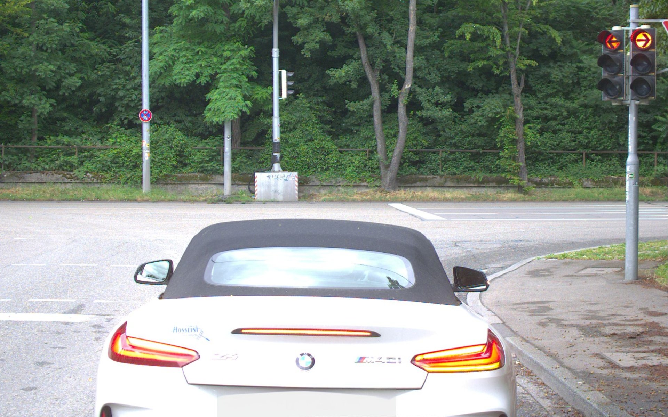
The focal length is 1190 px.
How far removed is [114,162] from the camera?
40.8 m

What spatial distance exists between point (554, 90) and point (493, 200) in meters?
5.04

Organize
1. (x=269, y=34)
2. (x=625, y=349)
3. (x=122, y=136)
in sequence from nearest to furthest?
(x=625, y=349) → (x=122, y=136) → (x=269, y=34)

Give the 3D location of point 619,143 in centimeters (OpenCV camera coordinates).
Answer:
(995, -210, 4127)

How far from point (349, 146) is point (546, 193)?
7200 mm

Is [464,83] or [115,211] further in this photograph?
[464,83]

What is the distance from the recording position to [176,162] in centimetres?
4090

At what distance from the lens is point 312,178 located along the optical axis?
40.9 m

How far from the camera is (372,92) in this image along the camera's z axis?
1695 inches

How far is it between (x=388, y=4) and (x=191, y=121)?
9.25 meters

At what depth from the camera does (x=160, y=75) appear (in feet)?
135

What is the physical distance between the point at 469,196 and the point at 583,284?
2444 centimetres

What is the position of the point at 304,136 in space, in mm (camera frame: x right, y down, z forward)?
(-933, -2321, 41173)

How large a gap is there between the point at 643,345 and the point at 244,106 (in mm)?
29554

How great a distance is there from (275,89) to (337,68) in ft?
17.5

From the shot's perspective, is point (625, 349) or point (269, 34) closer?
point (625, 349)

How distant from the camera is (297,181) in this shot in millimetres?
39129

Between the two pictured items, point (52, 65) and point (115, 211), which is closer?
point (115, 211)

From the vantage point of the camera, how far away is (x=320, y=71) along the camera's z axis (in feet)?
143

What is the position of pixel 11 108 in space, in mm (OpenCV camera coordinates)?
(-11724, -3487, 43591)

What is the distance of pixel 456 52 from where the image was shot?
133 feet

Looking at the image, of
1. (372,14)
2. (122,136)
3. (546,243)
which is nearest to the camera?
(546,243)

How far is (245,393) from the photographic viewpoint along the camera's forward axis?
4.60 m
